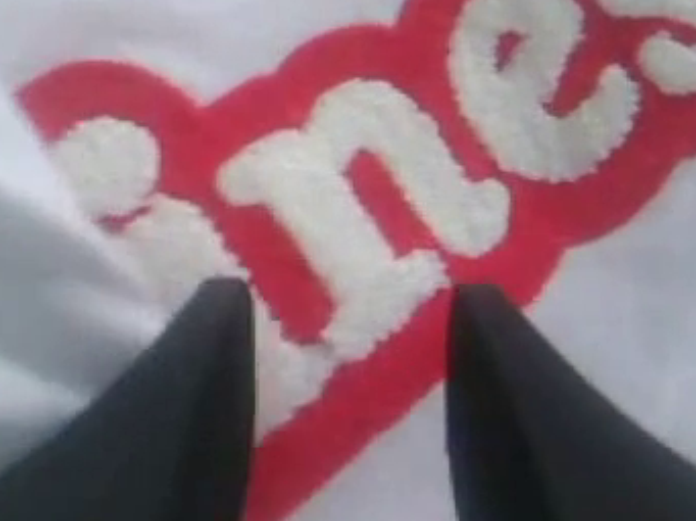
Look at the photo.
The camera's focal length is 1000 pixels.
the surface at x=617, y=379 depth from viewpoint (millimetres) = 197
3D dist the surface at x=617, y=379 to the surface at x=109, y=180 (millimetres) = 103
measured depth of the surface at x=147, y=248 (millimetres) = 178
